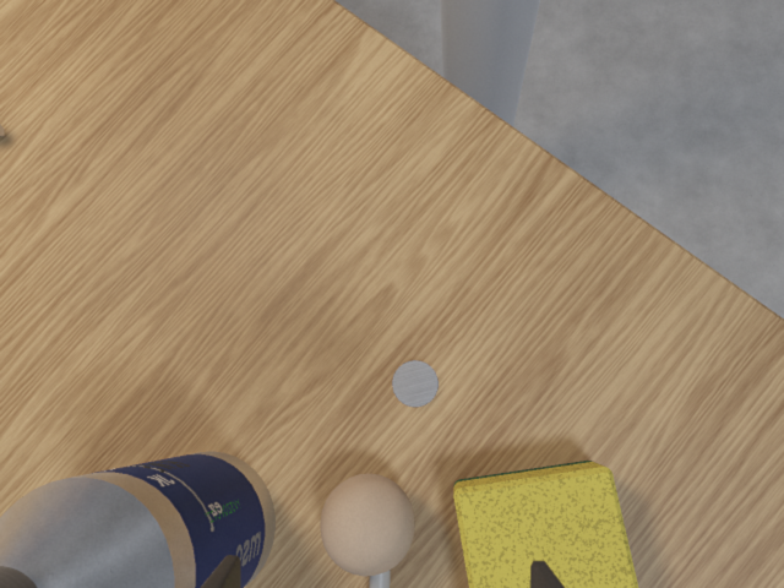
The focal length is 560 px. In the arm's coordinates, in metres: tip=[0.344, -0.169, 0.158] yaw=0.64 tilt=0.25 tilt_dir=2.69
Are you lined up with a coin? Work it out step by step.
Coin: at (415, 384)
Where the gripper would land: (422, 487)
Error right in the picture: about -0.003 m
Error up in the picture: about 0.046 m
Picture right, in the arm's axes = (cos(yaw), sin(yaw)) = (cos(0.64), sin(0.64)) = (0.802, 0.597)
Picture up, in the arm's axes = (-sin(yaw), cos(yaw)) = (-0.597, 0.802)
Move = error right * picture right + error up * picture up = -0.003 * (0.802, 0.597) + 0.046 * (-0.597, 0.802) = (-0.030, 0.035) m
Target = tip + move = (0.344, -0.169) + (-0.030, 0.035) = (0.314, -0.134) m
Length of the move = sqrt((-0.030)^2 + 0.035^2) = 0.046 m
Lined up (within 0.02 m)? 0.046 >= 0.02, so no
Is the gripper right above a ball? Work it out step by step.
Ball: at (368, 524)
Where the gripper would land: (422, 487)
Error right in the picture: about -0.018 m
Error up in the picture: about -0.009 m
Picture right, in the arm's axes = (cos(yaw), sin(yaw)) = (cos(0.64), sin(0.64)) = (0.802, 0.597)
Picture up, in the arm's axes = (-sin(yaw), cos(yaw)) = (-0.597, 0.802)
Move = error right * picture right + error up * picture up = -0.018 * (0.802, 0.597) + (-0.009) * (-0.597, 0.802) = (-0.009, -0.018) m
Target = tip + move = (0.344, -0.169) + (-0.009, -0.018) = (0.335, -0.187) m
Length of the move = sqrt((-0.009)^2 + (-0.018)^2) = 0.02012 m
Lined up (within 0.02 m)? 0.02012 >= 0.02, so no
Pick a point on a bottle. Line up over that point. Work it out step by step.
Bottle: at (140, 526)
Where the gripper would land: (422, 487)
Error right in the picture: about -0.078 m
Error up in the picture: about 0.001 m
Picture right, in the arm's axes = (cos(yaw), sin(yaw)) = (cos(0.64), sin(0.64)) = (0.802, 0.597)
Picture up, in the arm's axes = (-sin(yaw), cos(yaw)) = (-0.597, 0.802)
Move = error right * picture right + error up * picture up = -0.078 * (0.802, 0.597) + 0.001 * (-0.597, 0.802) = (-0.063, -0.046) m
Target = tip + move = (0.344, -0.169) + (-0.063, -0.046) = (0.281, -0.215) m
Length of the move = sqrt((-0.063)^2 + (-0.046)^2) = 0.078 m
Lined up to begin with (within 0.02 m)? 0.078 >= 0.02, so no
